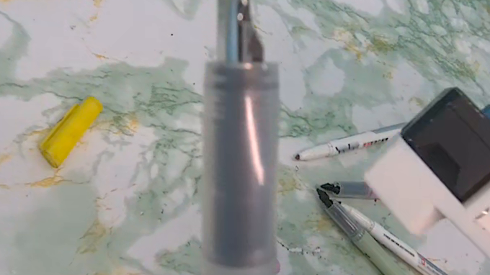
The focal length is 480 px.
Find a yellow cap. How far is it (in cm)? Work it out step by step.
Pixel: (65, 136)
Edges: (46, 159), (93, 97)
Size in pixels = sqrt((93 - 46)**2 + (159 - 97)**2) = 78 px
Physical size ~ 4.0 cm
Depth = focal length * physical size / size in pixels = 480 * 4.0 / 78 = 24.6 cm
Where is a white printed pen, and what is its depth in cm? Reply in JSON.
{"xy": [329, 148], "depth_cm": 35.2}
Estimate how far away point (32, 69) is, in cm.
26.5
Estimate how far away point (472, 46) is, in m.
0.505
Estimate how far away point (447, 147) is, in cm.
16.4
